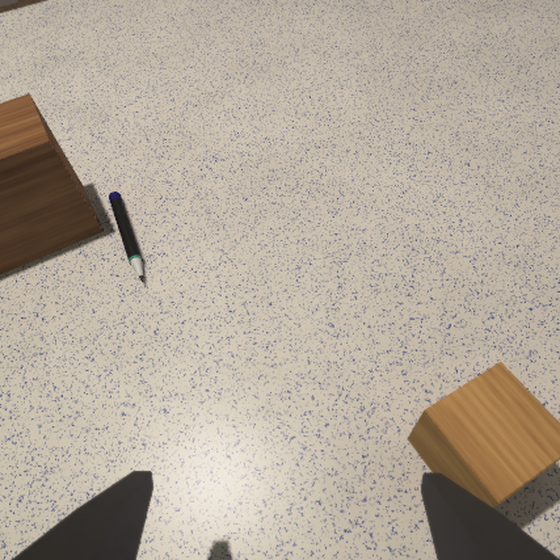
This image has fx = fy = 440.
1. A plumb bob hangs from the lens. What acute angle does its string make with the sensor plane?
~53°
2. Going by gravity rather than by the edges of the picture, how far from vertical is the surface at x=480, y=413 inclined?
~90°
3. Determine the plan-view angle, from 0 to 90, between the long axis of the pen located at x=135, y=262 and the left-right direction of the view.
~67°
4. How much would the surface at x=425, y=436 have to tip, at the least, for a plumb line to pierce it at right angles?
~90°
